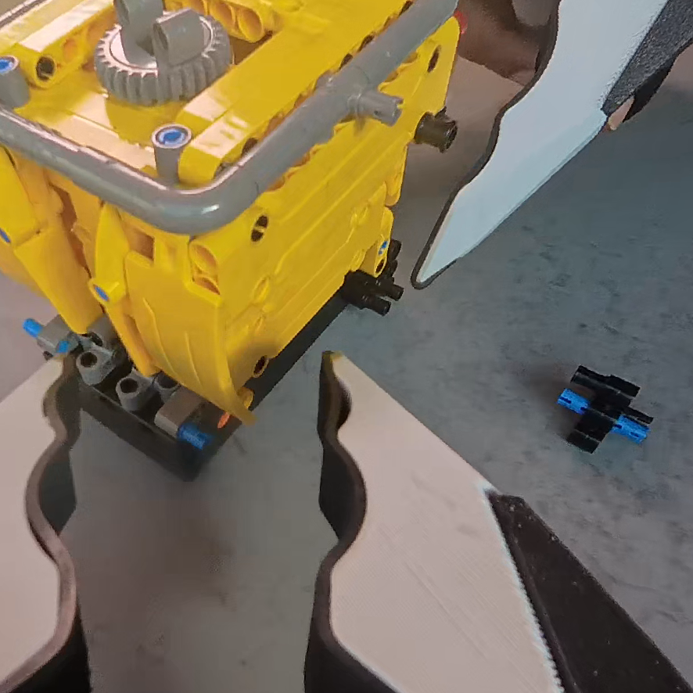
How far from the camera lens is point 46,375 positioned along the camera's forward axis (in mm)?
113

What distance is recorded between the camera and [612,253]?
259 millimetres

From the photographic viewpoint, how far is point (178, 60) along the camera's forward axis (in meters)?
0.125

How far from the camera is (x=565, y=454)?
0.204m

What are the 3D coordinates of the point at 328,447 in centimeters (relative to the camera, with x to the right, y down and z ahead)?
(-0.4, 2.1, 12.4)

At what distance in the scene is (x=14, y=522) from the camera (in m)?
0.077

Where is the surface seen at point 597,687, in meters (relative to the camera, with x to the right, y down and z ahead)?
(0.026, 0.037, 0.071)

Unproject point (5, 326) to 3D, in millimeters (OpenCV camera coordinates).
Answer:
(-127, -8, 216)

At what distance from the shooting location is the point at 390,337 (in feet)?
0.744

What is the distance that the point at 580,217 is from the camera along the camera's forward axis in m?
0.269

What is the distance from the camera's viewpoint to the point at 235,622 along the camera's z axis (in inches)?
6.33

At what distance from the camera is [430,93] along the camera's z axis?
16.9 cm
